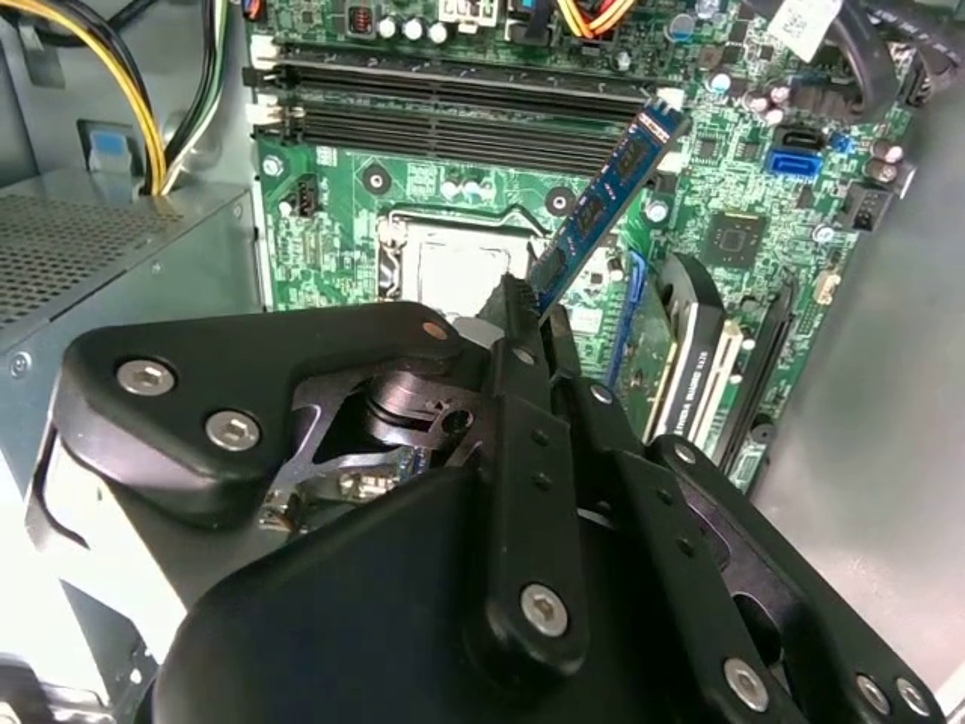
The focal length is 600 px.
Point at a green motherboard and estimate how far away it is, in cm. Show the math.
Position in the image: (416, 181)
Edge pixels: (252, 58), (838, 283)
Size in pixels = √((838 − 252)² + (283 − 58)²) = 628 px
Real size ≈ 24.0 cm
Depth = focal length × real size / size in pixels = 600 × 24.0 / 628 = 22.9 cm
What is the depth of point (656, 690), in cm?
6.9
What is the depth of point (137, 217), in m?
0.222
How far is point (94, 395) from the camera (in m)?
0.068
